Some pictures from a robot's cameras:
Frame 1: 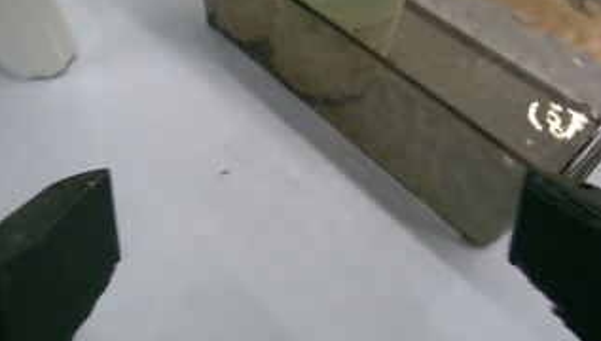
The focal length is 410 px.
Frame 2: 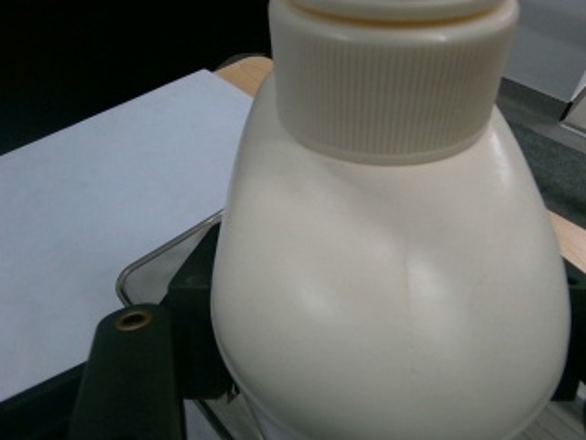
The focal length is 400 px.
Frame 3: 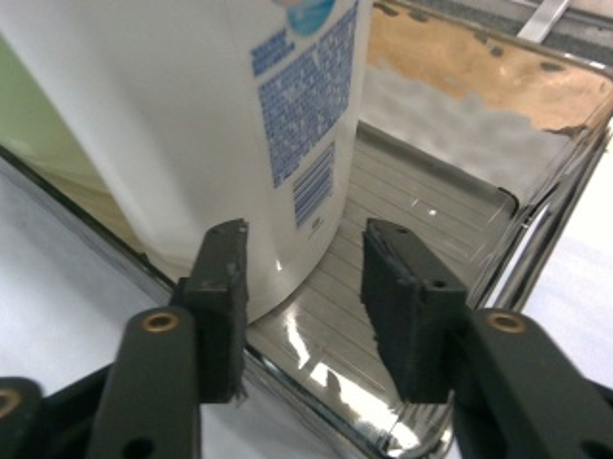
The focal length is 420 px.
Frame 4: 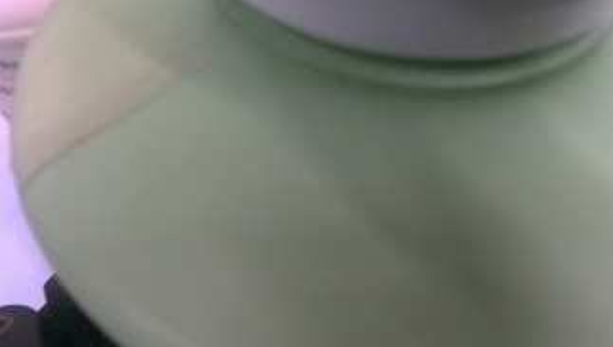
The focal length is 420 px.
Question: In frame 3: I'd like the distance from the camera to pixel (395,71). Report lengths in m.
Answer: About 0.206 m

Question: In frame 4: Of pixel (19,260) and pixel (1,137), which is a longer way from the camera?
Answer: Pixel (1,137)

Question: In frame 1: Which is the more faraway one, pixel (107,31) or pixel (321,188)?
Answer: Pixel (107,31)

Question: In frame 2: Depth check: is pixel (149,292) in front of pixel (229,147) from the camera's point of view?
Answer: Yes

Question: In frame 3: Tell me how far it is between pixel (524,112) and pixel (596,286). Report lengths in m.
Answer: About 0.084 m

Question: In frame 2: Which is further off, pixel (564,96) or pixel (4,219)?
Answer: Pixel (564,96)

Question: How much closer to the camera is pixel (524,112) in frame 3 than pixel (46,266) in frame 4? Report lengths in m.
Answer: 0.044 m

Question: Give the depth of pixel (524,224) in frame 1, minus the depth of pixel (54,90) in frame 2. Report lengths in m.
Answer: -1.138 m

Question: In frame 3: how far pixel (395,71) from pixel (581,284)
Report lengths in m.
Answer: About 0.129 m

